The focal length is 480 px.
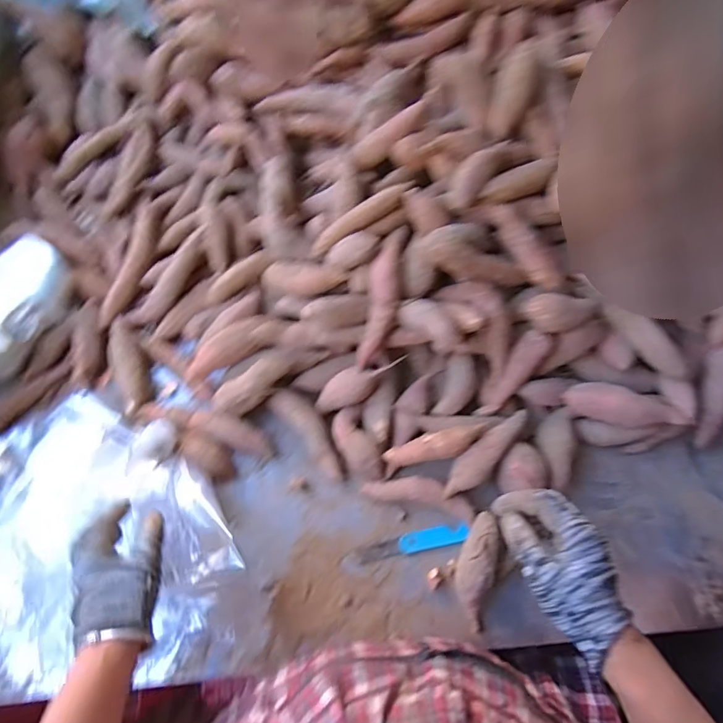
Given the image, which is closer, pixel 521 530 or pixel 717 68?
pixel 521 530

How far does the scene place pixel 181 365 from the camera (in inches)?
24.13

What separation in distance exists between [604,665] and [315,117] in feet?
2.259

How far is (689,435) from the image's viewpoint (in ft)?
1.905

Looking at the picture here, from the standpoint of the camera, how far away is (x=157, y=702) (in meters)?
0.853

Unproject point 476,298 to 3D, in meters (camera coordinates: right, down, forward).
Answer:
(0.127, -0.069, 0.527)

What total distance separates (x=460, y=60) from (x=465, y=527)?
2.036 ft

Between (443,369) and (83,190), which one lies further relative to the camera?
(83,190)

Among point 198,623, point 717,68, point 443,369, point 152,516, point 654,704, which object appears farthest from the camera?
point 717,68

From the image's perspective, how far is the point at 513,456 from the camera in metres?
0.533

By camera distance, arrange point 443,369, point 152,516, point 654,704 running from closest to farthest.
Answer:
point 654,704
point 152,516
point 443,369

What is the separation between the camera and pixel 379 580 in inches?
20.26

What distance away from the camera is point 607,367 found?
1.908ft

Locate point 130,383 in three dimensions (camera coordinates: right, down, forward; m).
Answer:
(-0.285, 0.027, 0.591)

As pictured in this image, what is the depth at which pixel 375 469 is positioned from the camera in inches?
21.66

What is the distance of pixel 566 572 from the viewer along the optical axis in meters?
0.372

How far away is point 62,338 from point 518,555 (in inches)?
23.48

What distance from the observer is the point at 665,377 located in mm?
559

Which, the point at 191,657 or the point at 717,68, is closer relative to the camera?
the point at 191,657

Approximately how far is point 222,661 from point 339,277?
1.412 ft

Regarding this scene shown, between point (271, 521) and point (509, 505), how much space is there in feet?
0.868

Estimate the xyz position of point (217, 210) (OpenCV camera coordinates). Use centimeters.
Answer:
(-19.6, -20.6, 65.4)

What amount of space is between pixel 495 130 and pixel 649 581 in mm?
539
